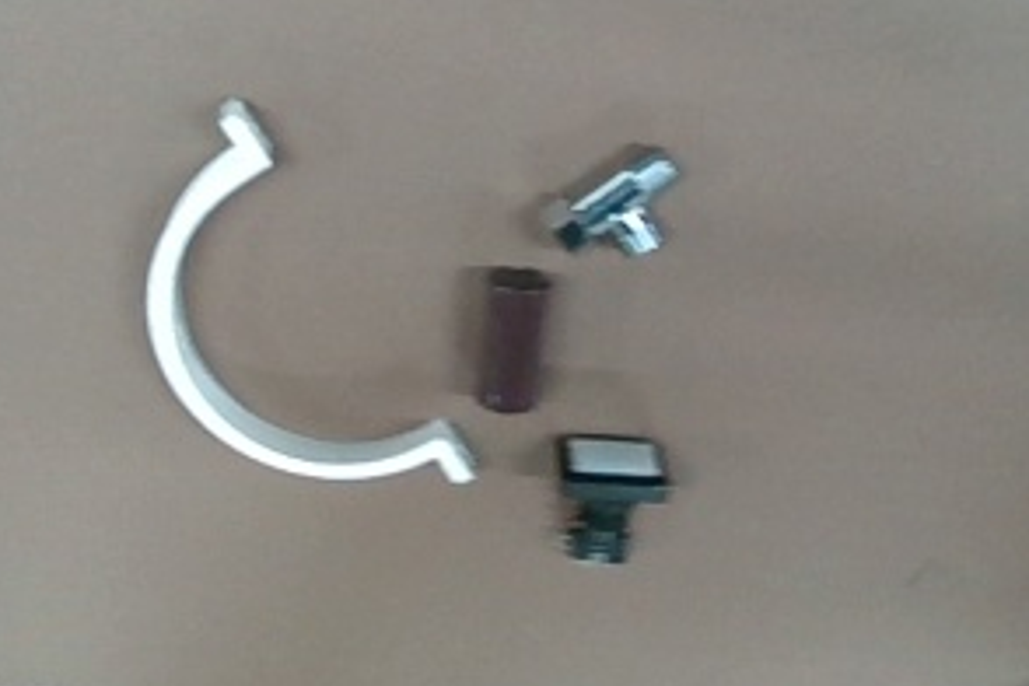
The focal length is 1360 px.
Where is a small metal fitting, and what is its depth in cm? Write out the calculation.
Location: (614, 211)
Edge pixels: (570, 249), (678, 177)
Size in the image = sqrt((678 - 570)^2 + (249 - 177)^2) = 130 px
True size ≈ 5.7 cm
Depth = focal length * true size / size in the image = 1360 * 5.7 / 130 = 59.6 cm
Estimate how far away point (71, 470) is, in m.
0.630
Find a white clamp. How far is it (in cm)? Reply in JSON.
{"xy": [334, 460], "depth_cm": 62.3}
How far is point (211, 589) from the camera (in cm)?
65.7
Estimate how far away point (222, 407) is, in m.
0.612
